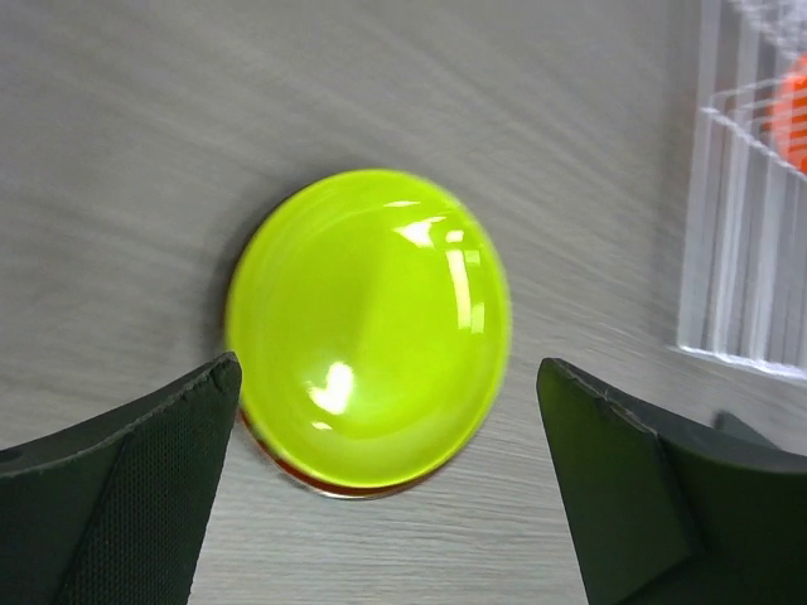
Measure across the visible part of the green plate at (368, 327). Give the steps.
Actual size ≈ 14.9 cm
Edge pixels: (333, 176), (407, 480)
Size in the image = √((407 − 333)² + (480 − 176)²) = 313 px
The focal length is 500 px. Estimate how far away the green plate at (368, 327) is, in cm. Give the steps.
Depth = focal length × actual size / size in the image = 500 × 14.9 / 313 = 23.8 cm
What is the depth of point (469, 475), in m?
0.29
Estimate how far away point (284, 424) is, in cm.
21.4
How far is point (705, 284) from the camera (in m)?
0.43
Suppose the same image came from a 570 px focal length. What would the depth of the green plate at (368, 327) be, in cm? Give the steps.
Depth = focal length × actual size / size in the image = 570 × 14.9 / 313 = 27.1 cm
